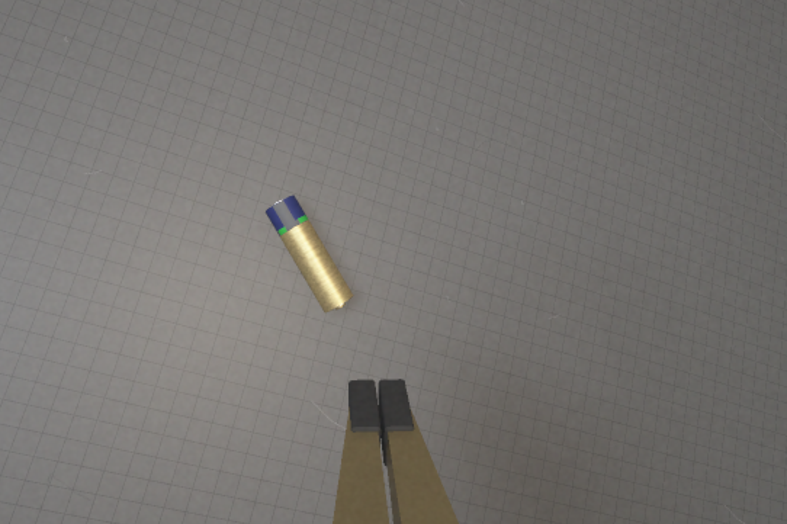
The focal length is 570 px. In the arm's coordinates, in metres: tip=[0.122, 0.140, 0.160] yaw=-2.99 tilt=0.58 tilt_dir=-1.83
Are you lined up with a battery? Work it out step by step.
Battery: pixel (310, 254)
Where the gripper would land: (298, 369)
Error right in the picture ≈ 0.002 m
Error up in the picture ≈ 0.047 m
Picture right, in the arm's axes = (cos(yaw), sin(yaw)) = (cos(-2.99), sin(-2.99)) = (-0.989, -0.151)
Picture up, in the arm's axes = (-sin(yaw), cos(yaw)) = (0.151, -0.989)
Move = error right × picture right + error up × picture up = 0.002 × (-0.989, -0.151) + 0.047 × (0.151, -0.989) = (0.005, -0.047) m
Goal = tip + move = (0.122, 0.140) + (0.005, -0.047) = (0.127, 0.093) m
Distance to move = √(0.005² + (-0.047)²) = 0.047 m
Lined up (within 0.02 m)? 0.047 ≥ 0.02, so no
